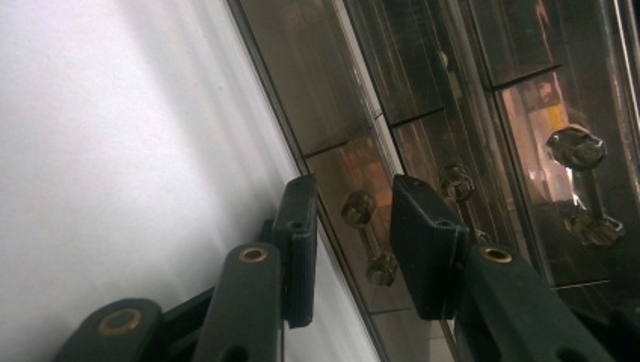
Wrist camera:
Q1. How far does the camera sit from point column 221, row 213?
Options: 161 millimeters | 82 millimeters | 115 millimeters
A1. 82 millimeters

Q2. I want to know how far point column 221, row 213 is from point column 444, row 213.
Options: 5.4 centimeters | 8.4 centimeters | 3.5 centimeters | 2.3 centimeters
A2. 5.4 centimeters

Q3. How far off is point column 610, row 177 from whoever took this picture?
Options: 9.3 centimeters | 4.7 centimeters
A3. 9.3 centimeters

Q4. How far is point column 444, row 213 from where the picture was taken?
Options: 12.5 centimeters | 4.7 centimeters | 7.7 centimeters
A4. 7.7 centimeters

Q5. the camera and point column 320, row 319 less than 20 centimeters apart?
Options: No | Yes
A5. Yes

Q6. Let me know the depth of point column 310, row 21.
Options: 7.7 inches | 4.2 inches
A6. 4.2 inches

